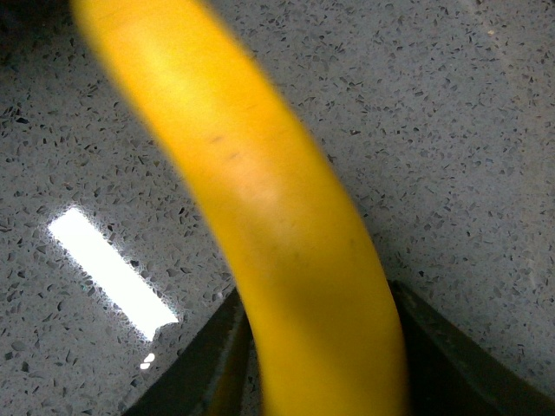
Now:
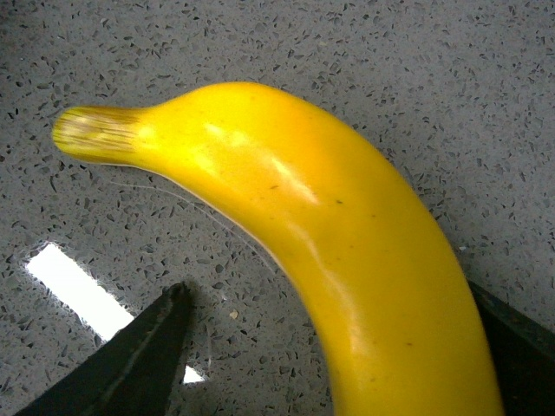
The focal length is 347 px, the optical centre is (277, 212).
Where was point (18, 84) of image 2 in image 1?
out of view
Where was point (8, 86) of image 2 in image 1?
out of view
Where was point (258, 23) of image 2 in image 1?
out of view
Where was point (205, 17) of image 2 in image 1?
out of view
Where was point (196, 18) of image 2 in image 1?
out of view
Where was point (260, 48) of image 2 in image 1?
out of view
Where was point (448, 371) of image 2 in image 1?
out of view
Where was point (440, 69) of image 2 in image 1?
out of view
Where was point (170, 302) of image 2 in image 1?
on the gripper
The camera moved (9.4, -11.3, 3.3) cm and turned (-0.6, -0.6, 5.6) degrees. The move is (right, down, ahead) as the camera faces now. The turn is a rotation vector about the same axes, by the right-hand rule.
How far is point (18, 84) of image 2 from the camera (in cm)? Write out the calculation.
Same point in image 1: out of view, so can't triangulate
Depth by eye: about 11.3 cm
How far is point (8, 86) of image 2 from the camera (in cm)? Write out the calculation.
Same point in image 1: out of view, so can't triangulate
Depth by eye: about 11.2 cm
